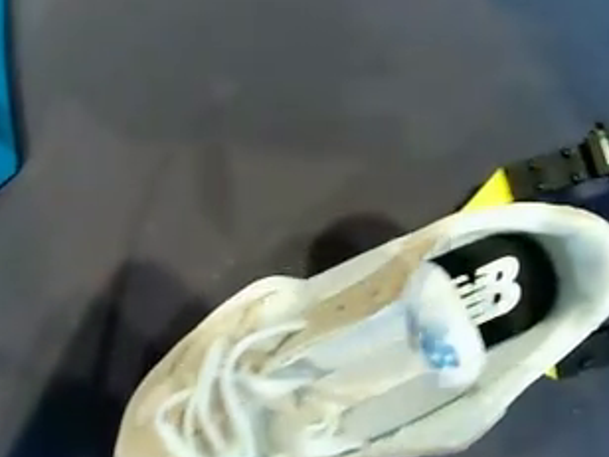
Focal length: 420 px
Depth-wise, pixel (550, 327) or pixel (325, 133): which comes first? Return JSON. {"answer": "pixel (550, 327)"}
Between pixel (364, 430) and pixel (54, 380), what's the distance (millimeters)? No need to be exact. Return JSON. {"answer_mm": 235}
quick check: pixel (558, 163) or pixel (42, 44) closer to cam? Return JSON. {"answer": "pixel (558, 163)"}
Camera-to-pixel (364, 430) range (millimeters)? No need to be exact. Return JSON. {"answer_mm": 151}
